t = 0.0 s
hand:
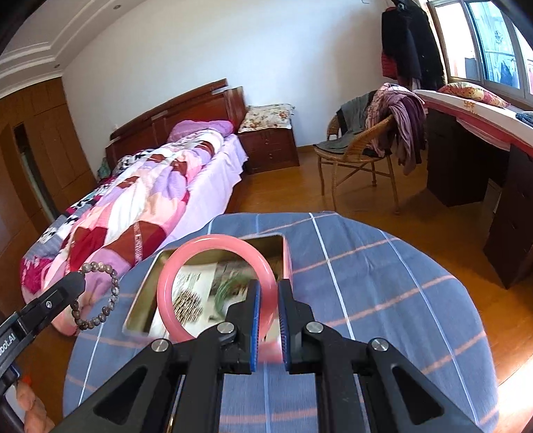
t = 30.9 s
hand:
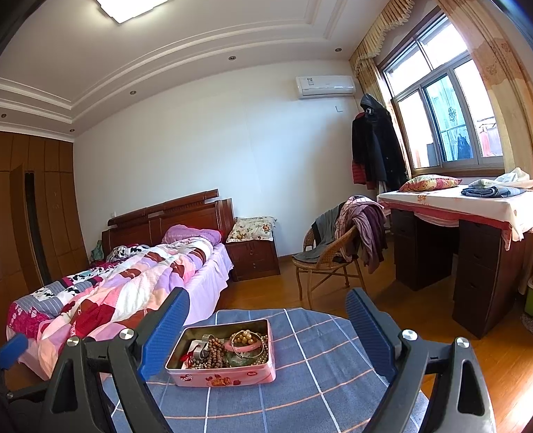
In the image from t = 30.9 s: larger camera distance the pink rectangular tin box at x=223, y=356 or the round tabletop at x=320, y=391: the pink rectangular tin box
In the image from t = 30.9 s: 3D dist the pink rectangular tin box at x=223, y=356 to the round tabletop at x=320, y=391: 7.8 inches
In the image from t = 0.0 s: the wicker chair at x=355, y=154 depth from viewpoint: 38.4 inches
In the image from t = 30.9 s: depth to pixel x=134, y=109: 98.7 inches
